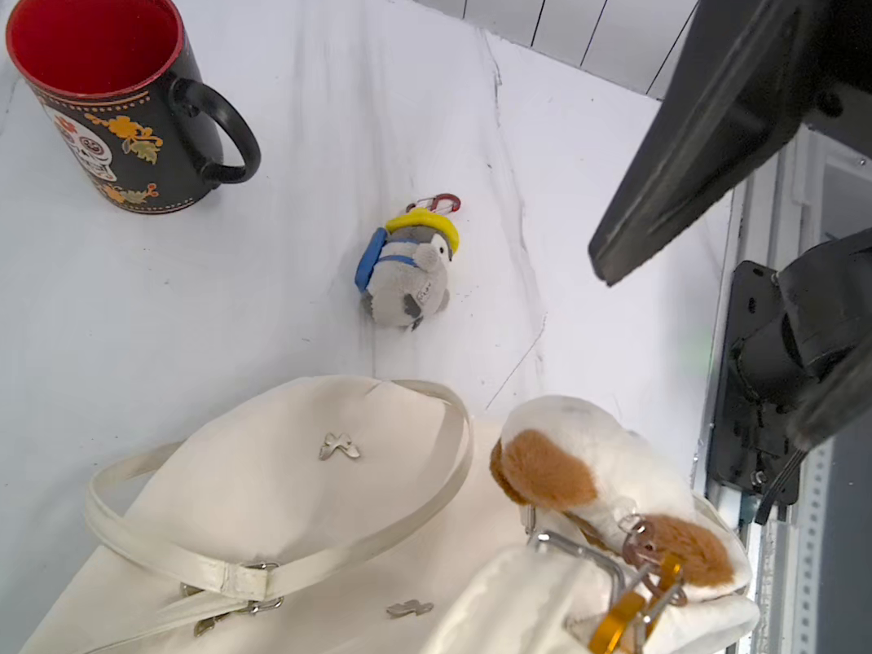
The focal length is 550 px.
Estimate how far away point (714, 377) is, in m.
0.448
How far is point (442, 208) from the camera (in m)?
0.463
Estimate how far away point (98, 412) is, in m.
0.368
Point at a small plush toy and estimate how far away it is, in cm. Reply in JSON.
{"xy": [403, 269], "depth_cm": 38.1}
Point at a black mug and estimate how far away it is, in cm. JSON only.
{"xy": [94, 32], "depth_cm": 36.6}
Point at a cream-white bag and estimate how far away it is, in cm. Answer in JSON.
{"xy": [224, 632], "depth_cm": 26.5}
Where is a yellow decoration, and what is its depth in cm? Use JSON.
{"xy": [420, 218], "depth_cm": 40.3}
